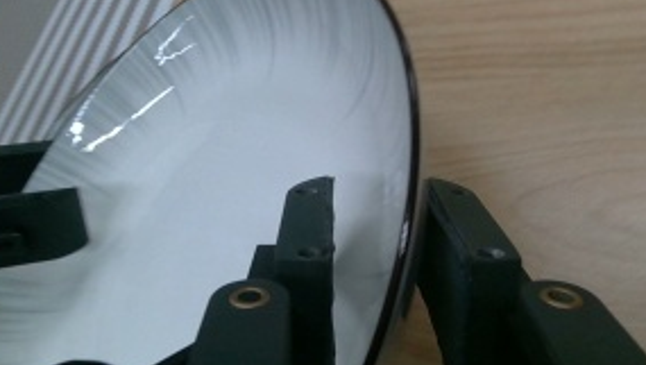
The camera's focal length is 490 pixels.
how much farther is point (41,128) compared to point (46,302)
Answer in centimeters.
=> 12.0
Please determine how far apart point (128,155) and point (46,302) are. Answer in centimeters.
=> 6.5
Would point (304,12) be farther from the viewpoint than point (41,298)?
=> no
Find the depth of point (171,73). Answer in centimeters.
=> 19.8
